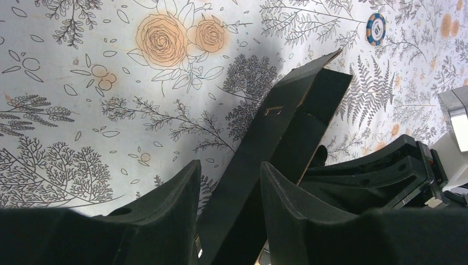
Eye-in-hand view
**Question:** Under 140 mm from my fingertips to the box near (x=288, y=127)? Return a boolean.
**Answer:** true

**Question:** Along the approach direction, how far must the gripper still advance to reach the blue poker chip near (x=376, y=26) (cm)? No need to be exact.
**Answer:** approx. 23 cm

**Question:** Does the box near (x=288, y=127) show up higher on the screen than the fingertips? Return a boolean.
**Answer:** true

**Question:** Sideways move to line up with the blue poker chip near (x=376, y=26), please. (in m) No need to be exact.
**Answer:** right by 0.19 m

